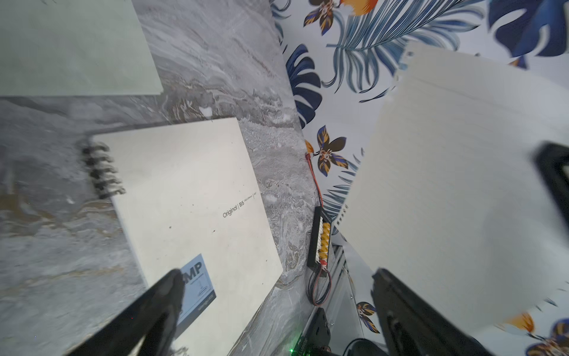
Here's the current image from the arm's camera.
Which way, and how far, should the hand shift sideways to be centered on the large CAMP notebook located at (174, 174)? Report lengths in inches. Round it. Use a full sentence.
Centering the tool tip on the large CAMP notebook located at (174, 174) calls for a sideways translation of 5in left.
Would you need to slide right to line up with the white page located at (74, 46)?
no
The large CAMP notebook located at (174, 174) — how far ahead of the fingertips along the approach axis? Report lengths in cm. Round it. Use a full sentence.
The forward offset of the large CAMP notebook located at (174, 174) from the gripper's fingertips along the gripper's pointing direction is 14cm.
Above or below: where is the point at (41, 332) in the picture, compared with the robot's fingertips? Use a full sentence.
The point at (41, 332) appears below the robot's fingertips in the picture.
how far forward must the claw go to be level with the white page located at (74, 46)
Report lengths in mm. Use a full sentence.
Looking down the gripper's axis, the fingertips are behind the white page located at (74, 46) by 141mm.
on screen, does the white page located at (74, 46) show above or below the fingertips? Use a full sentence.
The white page located at (74, 46) appears above the fingertips in the shot.
